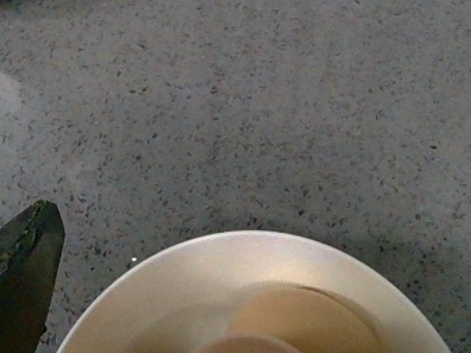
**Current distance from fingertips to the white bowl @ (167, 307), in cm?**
9.0

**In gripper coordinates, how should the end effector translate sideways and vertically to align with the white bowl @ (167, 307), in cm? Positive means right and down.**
[-2.8, 7.5]

